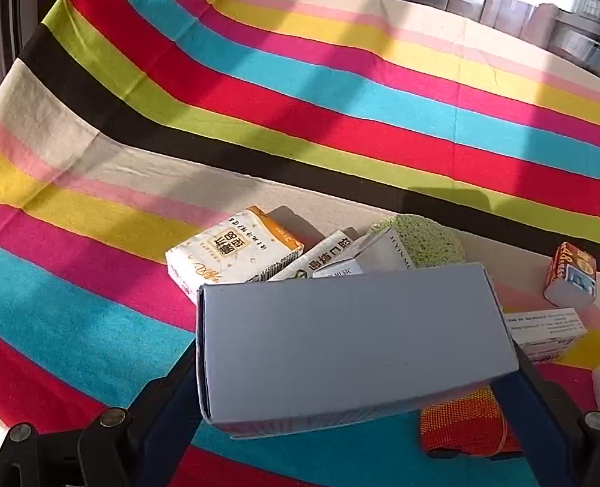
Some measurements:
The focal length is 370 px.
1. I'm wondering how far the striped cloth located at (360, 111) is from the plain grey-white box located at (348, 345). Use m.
0.394 meters
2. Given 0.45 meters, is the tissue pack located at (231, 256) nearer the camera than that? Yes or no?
yes
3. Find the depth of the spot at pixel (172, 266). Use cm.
22.4 centimeters
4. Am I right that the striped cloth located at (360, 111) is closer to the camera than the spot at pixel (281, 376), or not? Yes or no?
no
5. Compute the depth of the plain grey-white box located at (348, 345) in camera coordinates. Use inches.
3.4 inches
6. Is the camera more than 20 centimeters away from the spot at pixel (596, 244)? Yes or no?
yes
